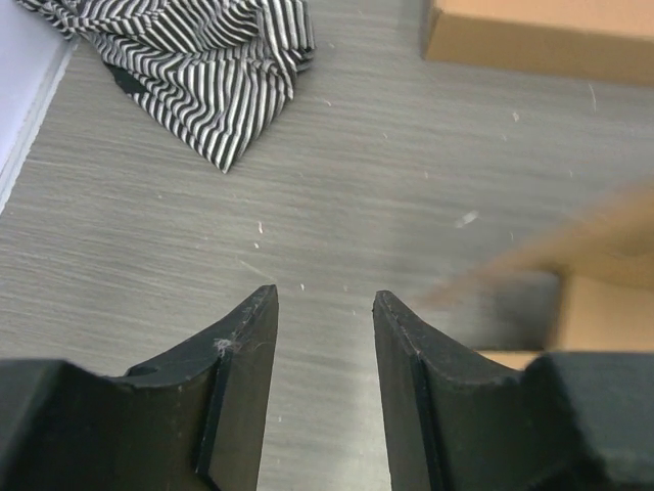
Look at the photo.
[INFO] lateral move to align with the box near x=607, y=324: Right: 19.7cm
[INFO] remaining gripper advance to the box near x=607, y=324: 5.2cm
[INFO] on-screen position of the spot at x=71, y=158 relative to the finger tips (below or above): Above
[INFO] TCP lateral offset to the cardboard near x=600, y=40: Right: 24.6cm
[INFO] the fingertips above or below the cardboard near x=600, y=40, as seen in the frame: Below
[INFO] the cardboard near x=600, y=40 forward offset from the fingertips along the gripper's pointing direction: 28.9cm
